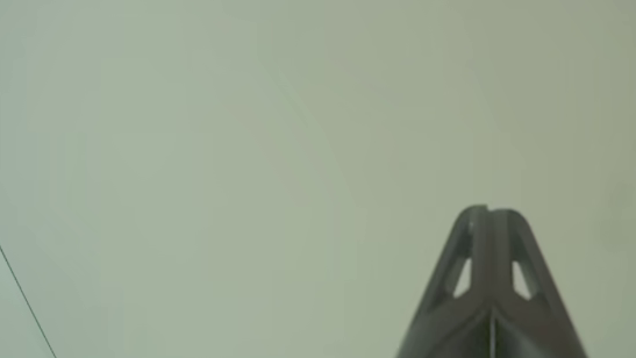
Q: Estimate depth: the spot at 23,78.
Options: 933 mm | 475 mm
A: 933 mm
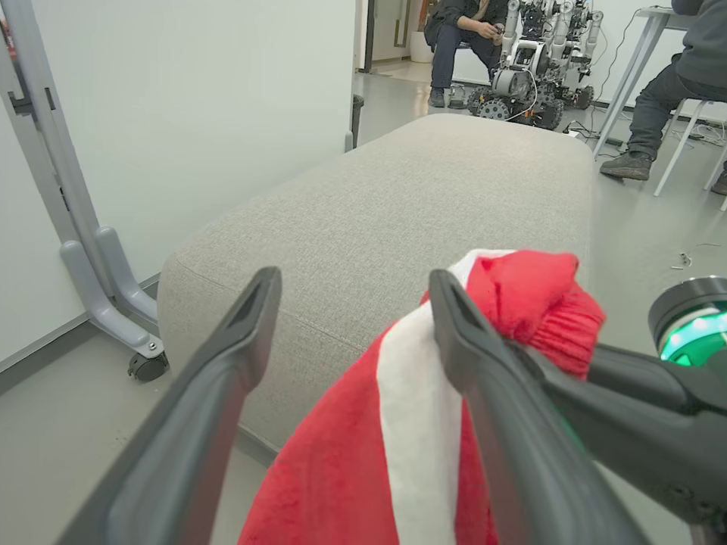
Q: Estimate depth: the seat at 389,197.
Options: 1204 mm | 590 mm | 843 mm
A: 590 mm
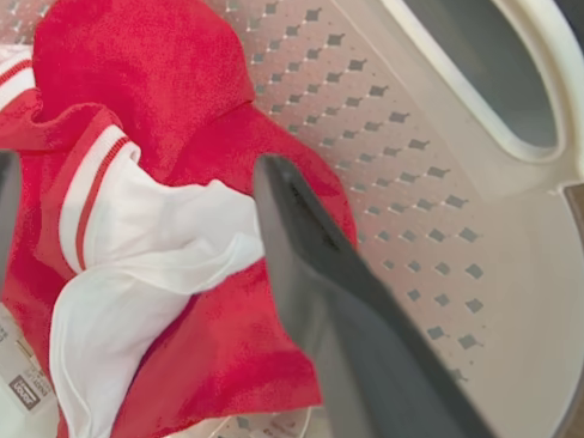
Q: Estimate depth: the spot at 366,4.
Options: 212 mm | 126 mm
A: 212 mm
